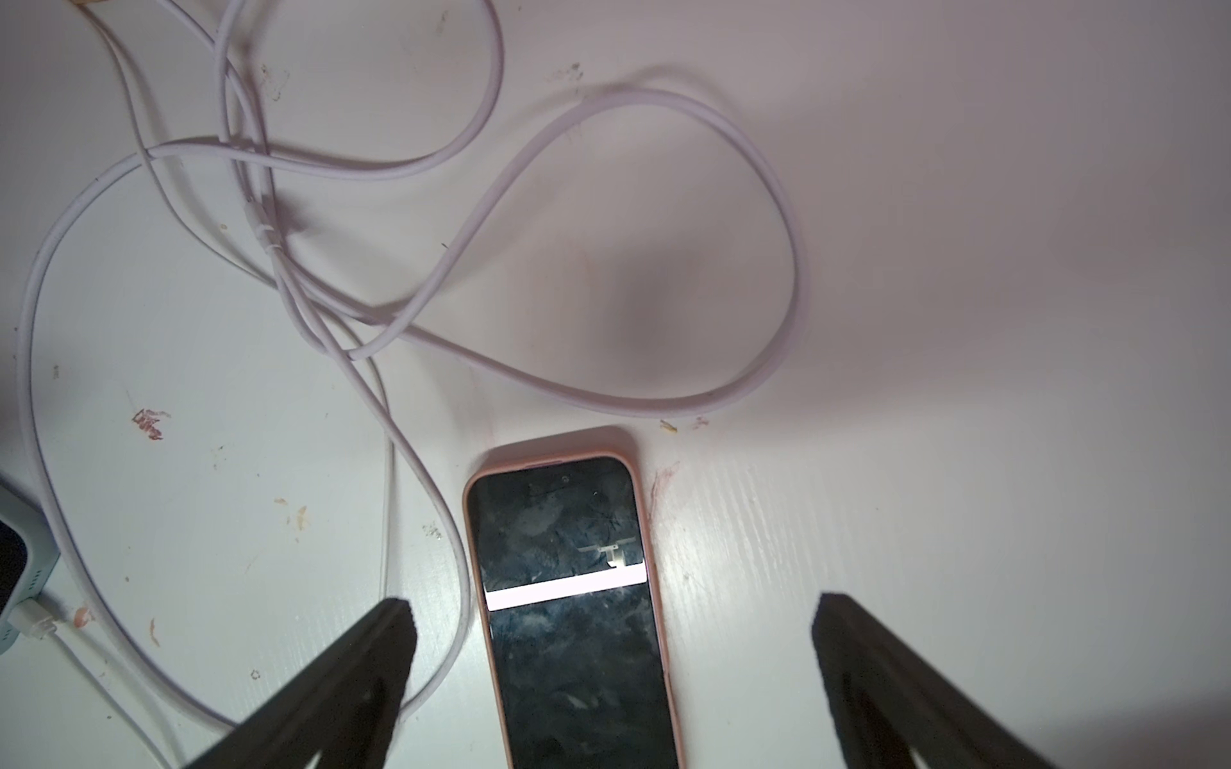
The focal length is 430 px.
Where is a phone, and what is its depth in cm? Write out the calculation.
Pixel: (558, 530)
Edge pixels: (486, 631), (659, 605)
Apparent span = sqrt((659 - 486)^2 + (631 - 605)^2) = 175 px
Real span: about 7.4 cm
Distance from the camera = focal length * real span / apparent span = 430 * 7.4 / 175 = 18.2 cm
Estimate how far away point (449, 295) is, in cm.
18.5
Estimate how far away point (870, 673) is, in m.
0.076
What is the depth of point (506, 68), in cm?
17.9
